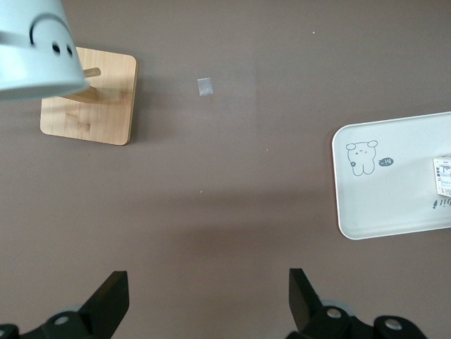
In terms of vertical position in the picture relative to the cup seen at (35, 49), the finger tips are further down.
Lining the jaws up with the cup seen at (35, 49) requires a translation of 15 centimetres to the left and 16 centimetres up.
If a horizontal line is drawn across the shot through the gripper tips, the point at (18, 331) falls below it.
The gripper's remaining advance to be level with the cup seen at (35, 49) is 7 centimetres.
